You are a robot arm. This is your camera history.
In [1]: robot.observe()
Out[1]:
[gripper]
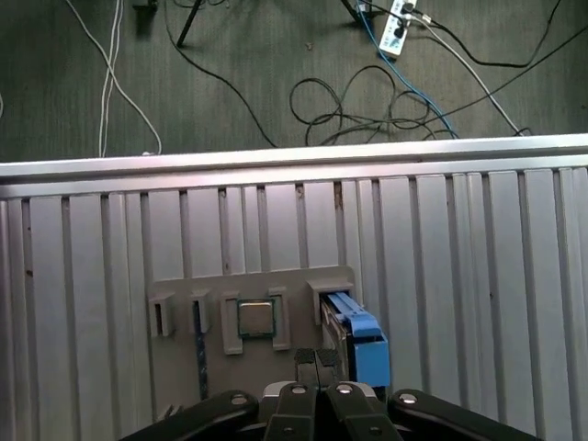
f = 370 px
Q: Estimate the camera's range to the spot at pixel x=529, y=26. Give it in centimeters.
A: The spot at pixel x=529, y=26 lies at roughly 128.4 cm from the camera.
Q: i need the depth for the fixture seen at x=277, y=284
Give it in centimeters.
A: From where the picture was taken, the fixture seen at x=277, y=284 is about 36.7 cm away.
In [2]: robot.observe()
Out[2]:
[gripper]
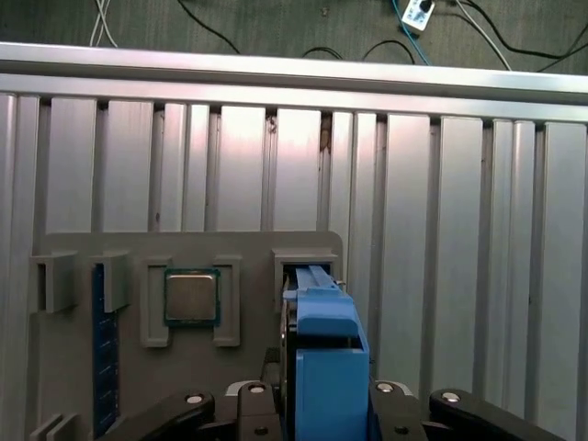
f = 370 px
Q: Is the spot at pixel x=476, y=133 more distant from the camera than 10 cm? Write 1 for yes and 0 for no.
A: 1
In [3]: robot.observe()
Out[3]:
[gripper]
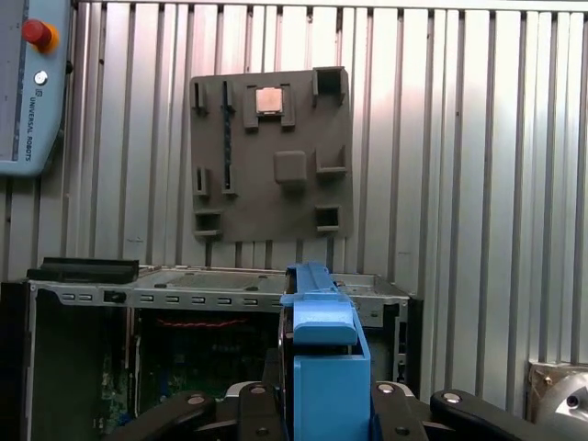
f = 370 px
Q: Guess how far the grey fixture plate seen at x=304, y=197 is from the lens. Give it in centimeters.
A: The depth at the grey fixture plate seen at x=304, y=197 is 47.2 cm.
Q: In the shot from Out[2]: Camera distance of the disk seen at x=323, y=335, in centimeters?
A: The disk seen at x=323, y=335 sits 10.5 cm from the camera.
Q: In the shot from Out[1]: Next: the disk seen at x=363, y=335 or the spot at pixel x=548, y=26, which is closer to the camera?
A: Between the disk seen at x=363, y=335 and the spot at pixel x=548, y=26, the one more in the foreground is the disk seen at x=363, y=335.
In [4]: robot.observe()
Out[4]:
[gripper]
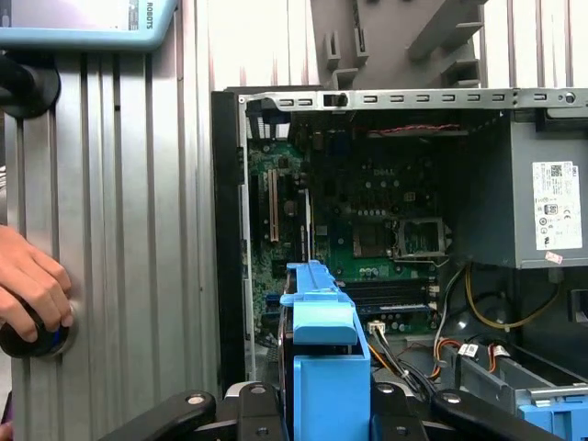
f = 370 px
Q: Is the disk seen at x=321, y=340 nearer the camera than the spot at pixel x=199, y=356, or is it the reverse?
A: Of the disk seen at x=321, y=340 and the spot at pixel x=199, y=356, the camera is closer to the disk seen at x=321, y=340.
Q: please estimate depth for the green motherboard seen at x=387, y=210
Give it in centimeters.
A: The z-distance from the camera to the green motherboard seen at x=387, y=210 is 45.3 cm.
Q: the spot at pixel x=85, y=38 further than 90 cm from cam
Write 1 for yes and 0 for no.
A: 0
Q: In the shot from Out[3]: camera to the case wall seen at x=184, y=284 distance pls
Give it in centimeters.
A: The distance from the camera to the case wall seen at x=184, y=284 is 33.7 cm.
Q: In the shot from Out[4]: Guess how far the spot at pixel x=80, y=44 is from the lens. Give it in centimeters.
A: In camera coordinates, the spot at pixel x=80, y=44 has a depth of 42.3 cm.
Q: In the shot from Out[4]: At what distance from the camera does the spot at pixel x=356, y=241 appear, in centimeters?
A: The range from the camera to the spot at pixel x=356, y=241 is 45.1 cm.
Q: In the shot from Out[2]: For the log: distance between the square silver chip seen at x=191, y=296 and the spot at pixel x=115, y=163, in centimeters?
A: The straight-line distance between the square silver chip seen at x=191, y=296 and the spot at pixel x=115, y=163 is 11.0 cm.
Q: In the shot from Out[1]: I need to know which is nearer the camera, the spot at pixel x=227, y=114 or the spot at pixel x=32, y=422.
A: In the depth comparison of the spot at pixel x=227, y=114 and the spot at pixel x=32, y=422, the closer one is the spot at pixel x=32, y=422.
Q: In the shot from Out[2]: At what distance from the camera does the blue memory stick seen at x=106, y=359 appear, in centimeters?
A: Seen from the camera, the blue memory stick seen at x=106, y=359 lies at a depth of 23.5 cm.
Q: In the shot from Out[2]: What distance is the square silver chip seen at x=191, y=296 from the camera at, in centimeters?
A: The distance from the camera to the square silver chip seen at x=191, y=296 is 23.7 cm.
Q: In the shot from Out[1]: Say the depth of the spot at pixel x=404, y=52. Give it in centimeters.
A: The range from the camera to the spot at pixel x=404, y=52 is 125.8 cm.
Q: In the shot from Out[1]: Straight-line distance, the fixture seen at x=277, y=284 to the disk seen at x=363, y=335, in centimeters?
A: The segment joining the fixture seen at x=277, y=284 and the disk seen at x=363, y=335 has a length of 16.4 cm.
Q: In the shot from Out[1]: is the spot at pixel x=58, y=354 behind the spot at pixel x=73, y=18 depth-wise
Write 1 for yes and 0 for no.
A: 0
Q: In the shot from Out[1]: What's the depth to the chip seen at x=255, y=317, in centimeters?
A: The camera sees the chip seen at x=255, y=317 at a depth of 35.4 cm.
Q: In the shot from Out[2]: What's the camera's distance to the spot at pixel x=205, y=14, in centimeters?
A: The range from the camera to the spot at pixel x=205, y=14 is 110.1 cm.
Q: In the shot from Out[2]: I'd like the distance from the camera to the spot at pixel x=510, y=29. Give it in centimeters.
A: The spot at pixel x=510, y=29 appears at a camera distance of 114.1 cm.
